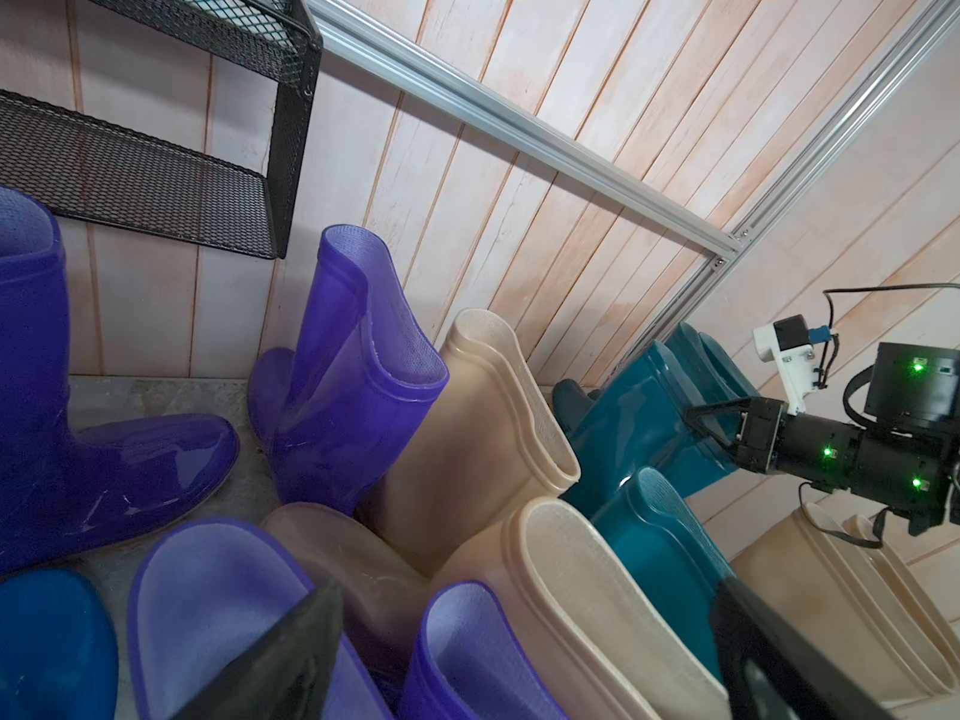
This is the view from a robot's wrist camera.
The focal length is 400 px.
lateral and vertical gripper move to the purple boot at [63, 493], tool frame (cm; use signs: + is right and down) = -32.5, 11.2
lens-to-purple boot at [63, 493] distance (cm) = 28.2
